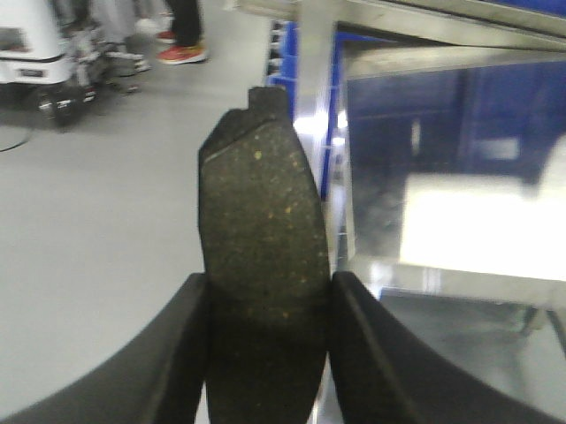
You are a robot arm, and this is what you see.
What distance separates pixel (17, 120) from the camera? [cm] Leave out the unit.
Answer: 210.8
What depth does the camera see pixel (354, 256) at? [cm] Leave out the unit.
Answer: 40.9
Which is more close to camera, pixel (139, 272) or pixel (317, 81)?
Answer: pixel (317, 81)
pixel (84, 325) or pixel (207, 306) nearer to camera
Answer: pixel (207, 306)
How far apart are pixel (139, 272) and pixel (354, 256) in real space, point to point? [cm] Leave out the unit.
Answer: 114.7
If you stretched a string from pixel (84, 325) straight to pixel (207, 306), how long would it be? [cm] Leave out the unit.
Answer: 132.4
